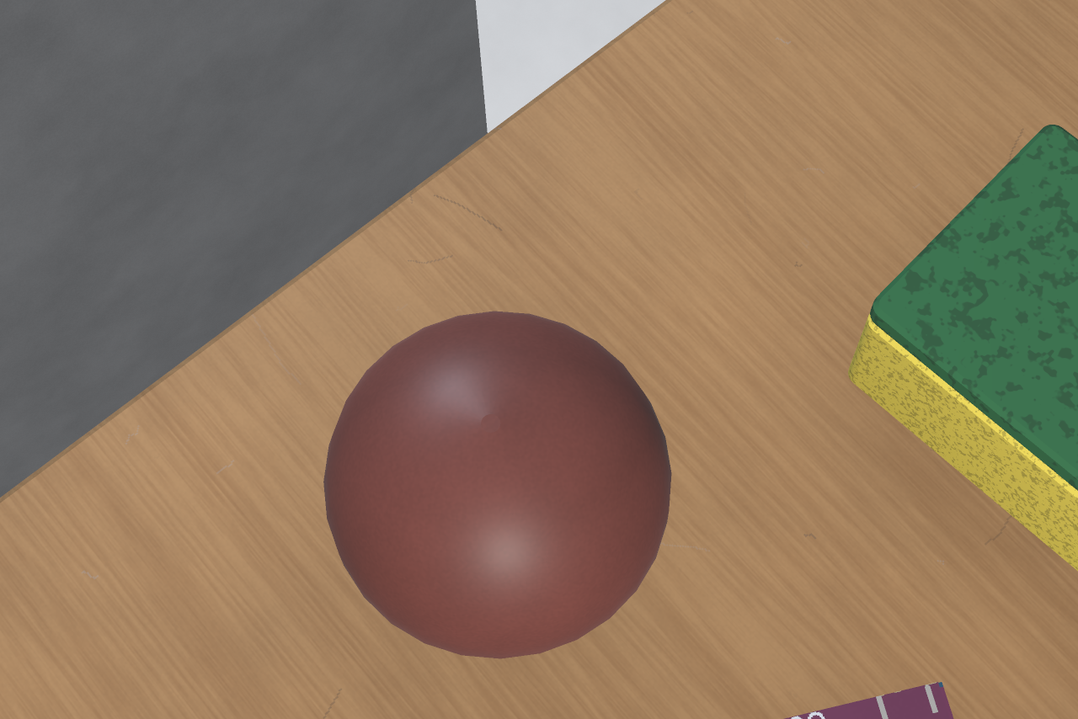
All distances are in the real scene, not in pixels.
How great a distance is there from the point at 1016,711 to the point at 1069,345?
0.075m

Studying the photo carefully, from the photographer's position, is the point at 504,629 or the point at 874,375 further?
the point at 874,375

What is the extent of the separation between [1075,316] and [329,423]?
156mm

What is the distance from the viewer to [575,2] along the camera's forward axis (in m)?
1.235

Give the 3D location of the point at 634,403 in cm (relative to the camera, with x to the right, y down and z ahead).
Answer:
(1.8, 0.8, 33.5)

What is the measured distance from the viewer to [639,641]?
0.371m

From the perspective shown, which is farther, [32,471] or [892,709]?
[32,471]

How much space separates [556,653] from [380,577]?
0.057 m

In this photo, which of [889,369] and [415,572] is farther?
[889,369]

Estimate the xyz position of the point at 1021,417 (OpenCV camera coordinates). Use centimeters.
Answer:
(9.3, 1.1, 34.7)

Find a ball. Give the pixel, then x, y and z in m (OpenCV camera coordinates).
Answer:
(498, 485), at (-0.007, 0.022, 0.316)

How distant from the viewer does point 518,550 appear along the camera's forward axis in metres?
0.317

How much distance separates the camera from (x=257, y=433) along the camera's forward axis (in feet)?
1.278

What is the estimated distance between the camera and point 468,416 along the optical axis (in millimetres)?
319

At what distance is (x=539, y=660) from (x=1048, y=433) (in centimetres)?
11.1

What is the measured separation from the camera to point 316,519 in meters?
0.382

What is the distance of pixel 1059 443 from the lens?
345 mm

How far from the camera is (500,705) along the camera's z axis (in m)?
0.366
